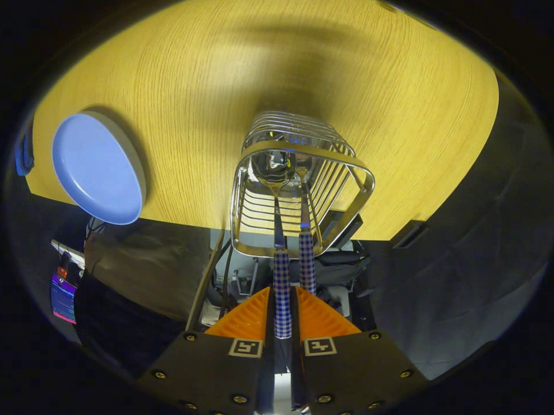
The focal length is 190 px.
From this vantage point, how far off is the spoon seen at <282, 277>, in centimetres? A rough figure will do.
12
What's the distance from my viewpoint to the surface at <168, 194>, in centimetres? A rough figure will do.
23
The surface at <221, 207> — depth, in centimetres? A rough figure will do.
26
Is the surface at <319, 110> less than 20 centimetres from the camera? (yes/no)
Yes.
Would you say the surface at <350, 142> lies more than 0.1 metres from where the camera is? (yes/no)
Yes.
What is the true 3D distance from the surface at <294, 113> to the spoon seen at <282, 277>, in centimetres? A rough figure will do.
16
